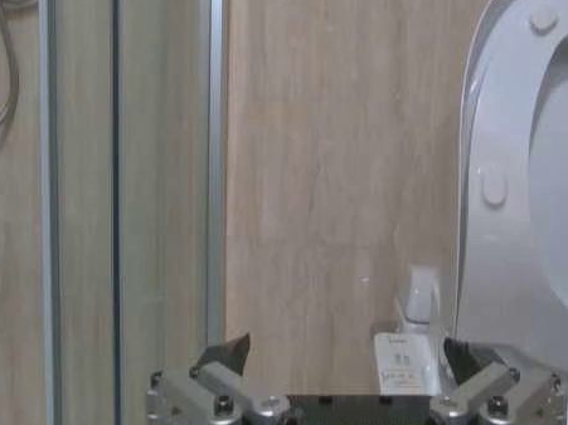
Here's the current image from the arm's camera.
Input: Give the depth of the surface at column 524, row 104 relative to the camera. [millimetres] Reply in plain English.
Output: The depth of the surface at column 524, row 104 is 530 millimetres.
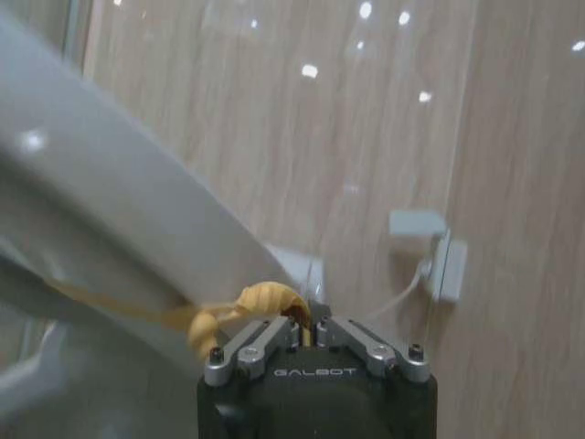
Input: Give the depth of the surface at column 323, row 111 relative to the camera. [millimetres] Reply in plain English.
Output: The depth of the surface at column 323, row 111 is 692 millimetres.
